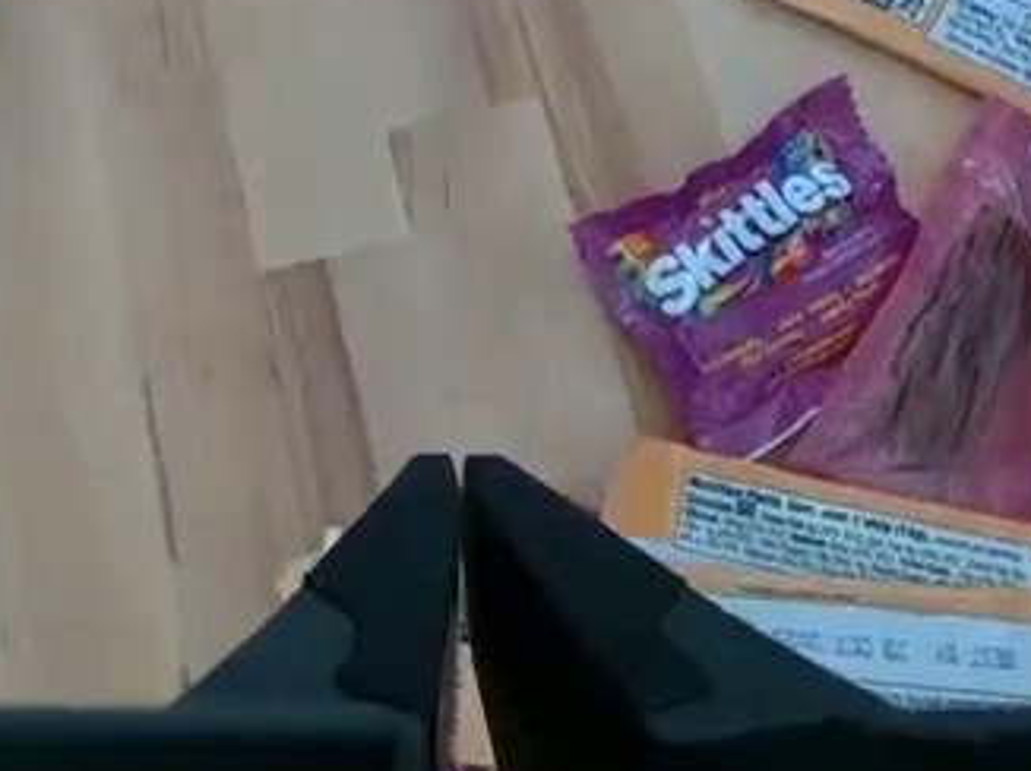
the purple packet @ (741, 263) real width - 7.4 centimetres
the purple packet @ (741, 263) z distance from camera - 25.2 centimetres
